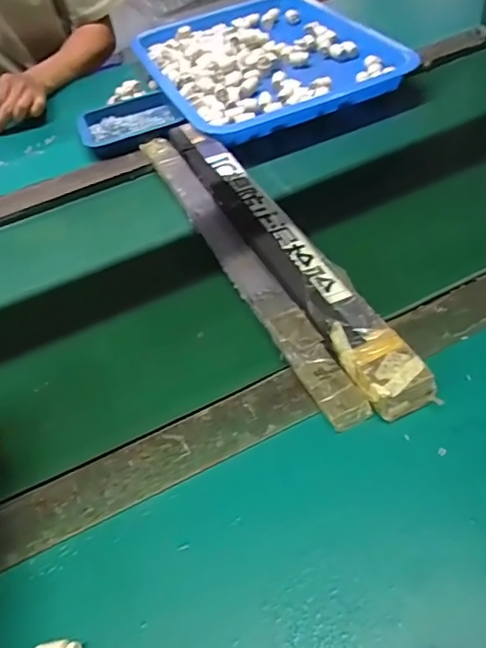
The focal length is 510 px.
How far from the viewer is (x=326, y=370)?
1.424 feet

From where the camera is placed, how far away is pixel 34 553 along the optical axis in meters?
0.373

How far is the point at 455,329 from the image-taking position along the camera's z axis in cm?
45.6

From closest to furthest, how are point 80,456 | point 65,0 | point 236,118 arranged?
point 80,456
point 236,118
point 65,0

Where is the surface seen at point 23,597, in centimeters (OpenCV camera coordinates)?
(-15.0, 18.7, 34.9)

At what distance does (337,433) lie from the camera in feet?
1.310

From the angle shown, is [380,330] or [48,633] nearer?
[48,633]

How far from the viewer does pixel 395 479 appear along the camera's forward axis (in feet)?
1.268

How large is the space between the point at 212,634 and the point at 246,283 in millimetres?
310

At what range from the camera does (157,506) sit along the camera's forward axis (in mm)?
386

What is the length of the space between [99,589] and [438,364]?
1.033 ft

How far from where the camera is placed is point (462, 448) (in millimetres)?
385

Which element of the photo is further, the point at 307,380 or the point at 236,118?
the point at 236,118

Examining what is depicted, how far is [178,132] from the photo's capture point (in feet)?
2.295

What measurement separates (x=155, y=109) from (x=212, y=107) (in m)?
0.107

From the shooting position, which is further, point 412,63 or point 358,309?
point 412,63

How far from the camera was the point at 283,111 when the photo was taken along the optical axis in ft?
2.327

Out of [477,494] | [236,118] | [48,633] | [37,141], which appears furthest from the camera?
[37,141]

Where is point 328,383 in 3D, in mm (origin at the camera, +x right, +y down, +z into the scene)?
(71, 49, 422)

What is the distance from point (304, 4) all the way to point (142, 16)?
138.6 centimetres

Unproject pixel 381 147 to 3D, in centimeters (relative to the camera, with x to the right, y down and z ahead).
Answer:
(20.2, -25.7, 74.5)

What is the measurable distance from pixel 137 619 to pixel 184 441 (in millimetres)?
130

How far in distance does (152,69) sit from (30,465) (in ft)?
2.195
